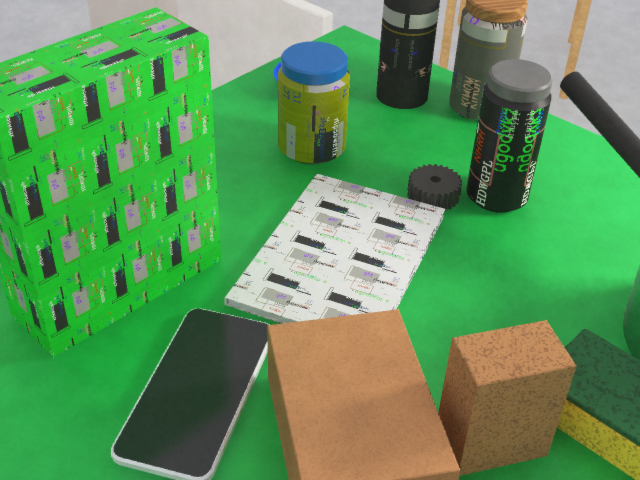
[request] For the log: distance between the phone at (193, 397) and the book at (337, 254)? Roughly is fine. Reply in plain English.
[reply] Just about 20 cm.
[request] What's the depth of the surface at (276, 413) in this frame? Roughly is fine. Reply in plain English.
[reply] 65 cm or so.
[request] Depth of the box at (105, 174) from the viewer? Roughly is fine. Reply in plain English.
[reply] About 64 cm from the camera.
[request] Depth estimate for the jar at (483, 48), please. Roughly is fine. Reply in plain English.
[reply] Close to 92 cm.
